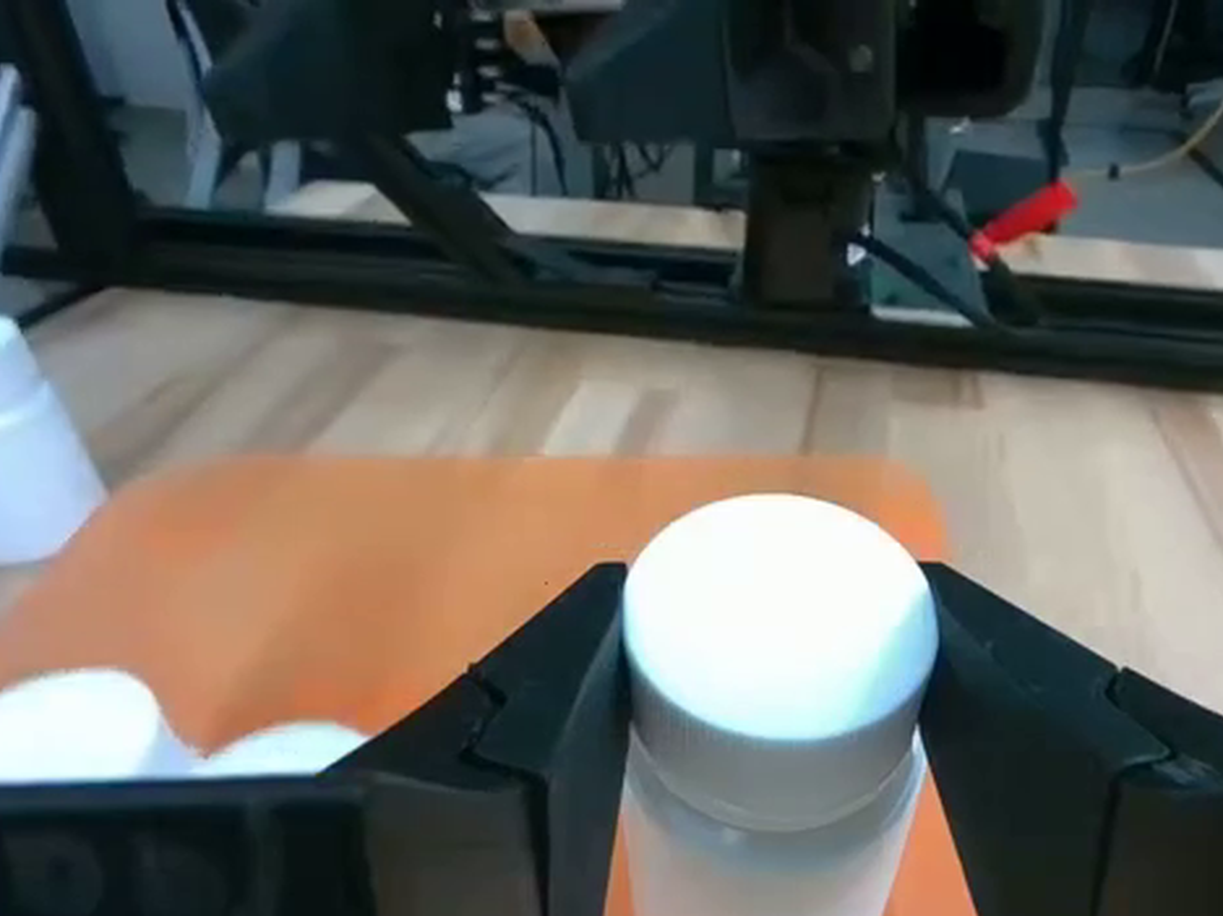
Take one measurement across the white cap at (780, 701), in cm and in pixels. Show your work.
Actual size ~ 4.3 cm
Endpoints: (780, 497), (780, 828)
Size in the image = 828 - 497 = 331 px
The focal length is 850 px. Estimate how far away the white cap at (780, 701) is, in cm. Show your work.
Distance = focal length * actual size / size in the image = 850 * 4.3 / 331 = 11.0 cm
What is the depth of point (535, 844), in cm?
6.2
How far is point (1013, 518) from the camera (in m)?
0.293
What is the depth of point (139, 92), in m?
3.625
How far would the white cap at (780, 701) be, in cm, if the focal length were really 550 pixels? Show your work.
Distance = focal length * actual size / size in the image = 550 * 4.3 / 331 = 7.1 cm
